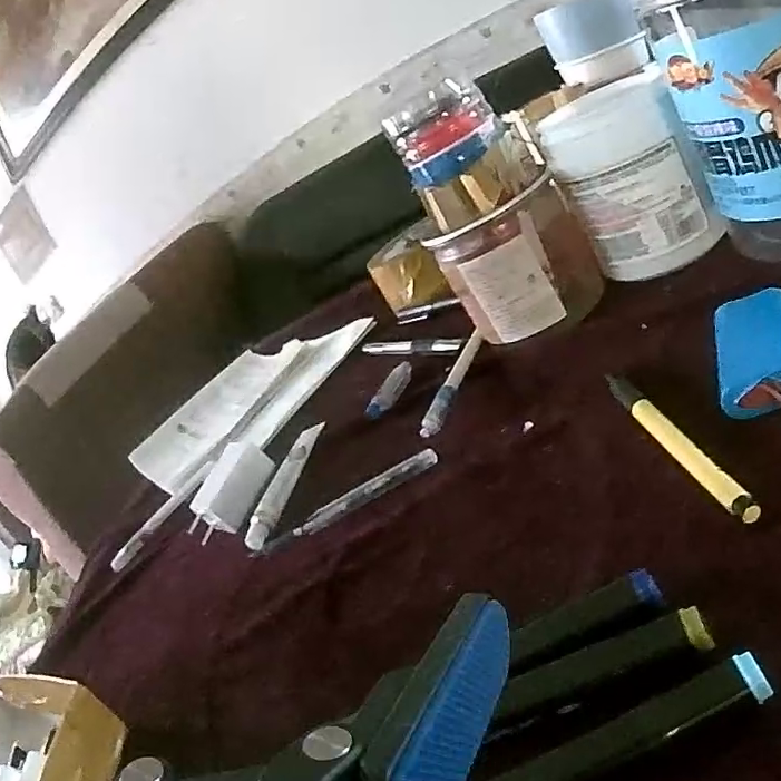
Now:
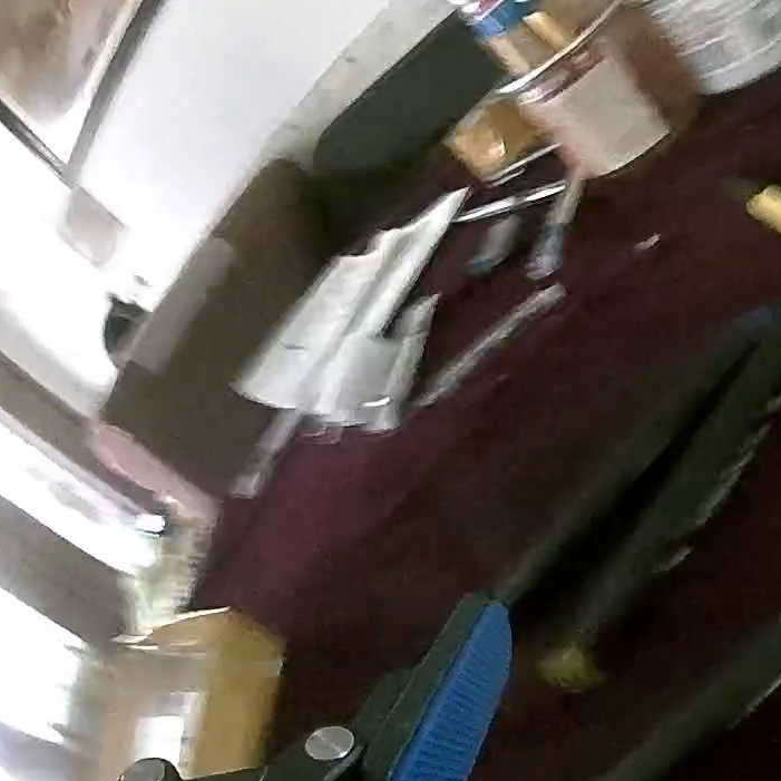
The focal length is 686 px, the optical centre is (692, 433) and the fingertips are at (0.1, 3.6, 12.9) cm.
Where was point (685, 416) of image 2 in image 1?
[535, 614]
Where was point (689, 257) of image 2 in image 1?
[564, 451]
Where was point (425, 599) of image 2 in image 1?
[267, 722]
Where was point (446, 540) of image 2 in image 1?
[295, 673]
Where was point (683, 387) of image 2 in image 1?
[539, 581]
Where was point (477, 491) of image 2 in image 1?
[331, 634]
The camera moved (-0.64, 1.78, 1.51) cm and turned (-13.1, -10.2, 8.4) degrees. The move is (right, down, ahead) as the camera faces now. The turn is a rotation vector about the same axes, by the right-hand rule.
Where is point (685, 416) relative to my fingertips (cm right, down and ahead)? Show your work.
In image 1: (535, 614)
Lens distortion: too large to triangulate
Estimated depth ≈ 21.5 cm
Right of the camera = (x − centre x) × depth ÷ focal length = (685 − 692) × 21.5 ÷ 686 = -0.2 cm
Down from the camera = (y − centre y) × depth ÷ focal length = (416 − 433) × 21.5 ÷ 686 = -0.5 cm
From the fingertips = (right, down, depth) − fingertips = (-0.2, -0.5, 21.5) − (0.1, 3.6, 12.9) = (-0.3, -4.1, 8.6) cm
Between the fingers? no
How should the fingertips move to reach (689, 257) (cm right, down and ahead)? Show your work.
In image 1: (564, 451)
Lens distortion: too large to triangulate
Estimated depth ≈ 28.2 cm
Right of the camera ≈ -0.1 cm
Down from the camera ≈ -7.4 cm
From the fingertips = (right, down, depth) − fingertips = (-0.1, -7.4, 28.2) − (0.1, 3.6, 12.9) = (-0.2, -11.0, 15.3) cm
Between the fingers? no
